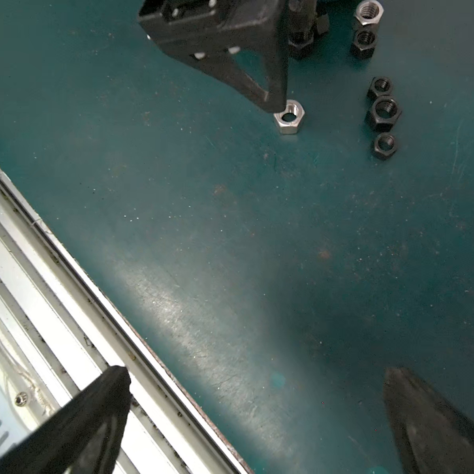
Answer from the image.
**Is the gripper lined up with the silver nut at pixel 284,122 to within 30 millimeters?
[1] Yes
[2] No**
2

**how far up or down should you move the gripper, in its own frame, to line up on the black nut at pixel 382,115?
[1] up by 69 millimeters
[2] down by 69 millimeters**
1

**How far forward along the tool axis does the black nut at pixel 382,115 sit relative to the gripper's fingertips?
[1] 277 millimeters
[2] 187 millimeters**
2

**I need to line up with the black nut at pixel 382,115. How far sideways?
[1] left by 112 millimeters
[2] right by 112 millimeters**
2

